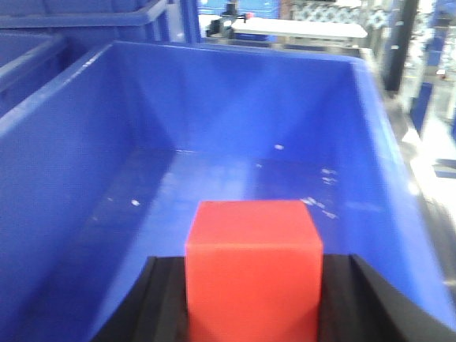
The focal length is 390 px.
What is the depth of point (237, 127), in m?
0.59
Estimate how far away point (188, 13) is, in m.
0.77
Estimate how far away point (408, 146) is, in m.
0.68
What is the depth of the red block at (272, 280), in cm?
9.9
